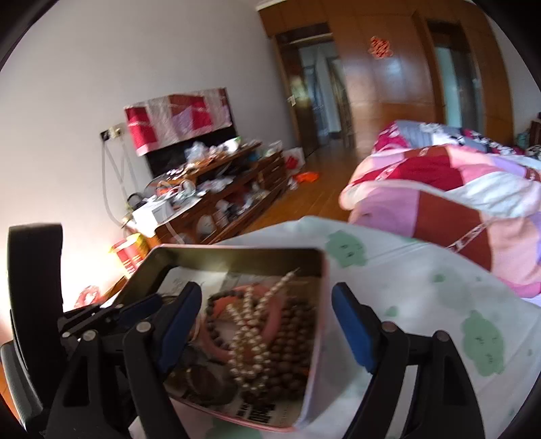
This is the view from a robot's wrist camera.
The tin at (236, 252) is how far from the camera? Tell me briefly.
From where the picture was taken, the tin at (236, 252) is about 20.9 cm away.

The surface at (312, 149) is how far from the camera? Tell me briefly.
From where the picture was taken, the surface at (312, 149) is about 320.6 cm away.

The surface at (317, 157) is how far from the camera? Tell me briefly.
From where the picture was taken, the surface at (317, 157) is about 294.1 cm away.

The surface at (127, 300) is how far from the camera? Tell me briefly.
From where the picture was taken, the surface at (127, 300) is about 17.9 cm away.

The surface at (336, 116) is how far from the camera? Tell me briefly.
From where the picture was taken, the surface at (336, 116) is about 339.0 cm away.

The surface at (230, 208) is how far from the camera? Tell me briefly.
From where the picture was taken, the surface at (230, 208) is about 149.3 cm away.

